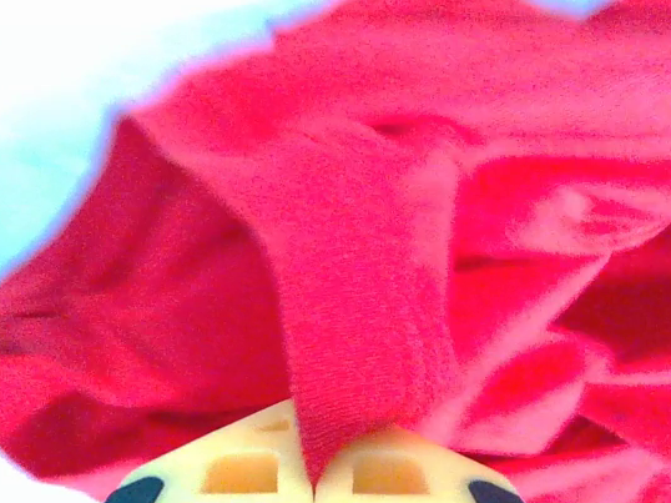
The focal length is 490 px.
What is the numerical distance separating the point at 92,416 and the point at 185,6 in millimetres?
171

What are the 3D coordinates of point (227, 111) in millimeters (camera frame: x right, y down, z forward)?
(-43, -56, 195)

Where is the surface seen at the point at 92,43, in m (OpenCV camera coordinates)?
(-0.100, -0.086, 0.196)

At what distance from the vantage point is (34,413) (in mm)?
167

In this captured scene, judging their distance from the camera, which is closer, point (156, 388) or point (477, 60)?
point (156, 388)

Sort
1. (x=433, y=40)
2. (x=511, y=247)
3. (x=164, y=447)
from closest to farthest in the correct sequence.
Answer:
(x=164, y=447) < (x=511, y=247) < (x=433, y=40)

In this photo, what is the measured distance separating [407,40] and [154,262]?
0.15 metres

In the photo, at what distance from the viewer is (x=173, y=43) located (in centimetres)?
20.5

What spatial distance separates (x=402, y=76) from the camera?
0.709ft

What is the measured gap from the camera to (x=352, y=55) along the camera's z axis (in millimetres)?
213

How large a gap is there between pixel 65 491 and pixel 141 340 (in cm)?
6.5

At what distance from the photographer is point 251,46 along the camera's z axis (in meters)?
0.21

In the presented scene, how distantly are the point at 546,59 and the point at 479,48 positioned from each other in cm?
3.4

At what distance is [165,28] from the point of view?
20.5 centimetres

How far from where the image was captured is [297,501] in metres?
0.06

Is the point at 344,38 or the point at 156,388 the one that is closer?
the point at 156,388

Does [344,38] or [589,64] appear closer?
[344,38]

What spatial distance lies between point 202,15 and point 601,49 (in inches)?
7.55

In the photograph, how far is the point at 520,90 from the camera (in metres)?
0.22

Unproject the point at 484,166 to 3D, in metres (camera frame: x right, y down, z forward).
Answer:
(0.064, -0.037, 0.214)

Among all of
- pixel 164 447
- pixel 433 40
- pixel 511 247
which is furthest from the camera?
pixel 433 40

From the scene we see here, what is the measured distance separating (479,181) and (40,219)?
0.18m

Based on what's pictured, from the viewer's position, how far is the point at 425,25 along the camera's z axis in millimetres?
228
